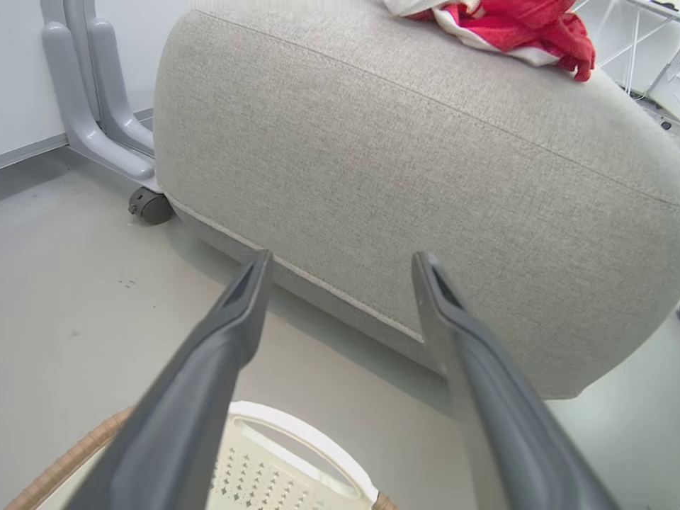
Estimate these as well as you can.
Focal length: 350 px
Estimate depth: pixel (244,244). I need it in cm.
39.5 cm
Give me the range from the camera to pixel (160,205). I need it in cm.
50.7 cm
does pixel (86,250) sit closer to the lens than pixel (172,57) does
no
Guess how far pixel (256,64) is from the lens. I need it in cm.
29.2 cm
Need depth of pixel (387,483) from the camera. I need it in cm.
34.9 cm
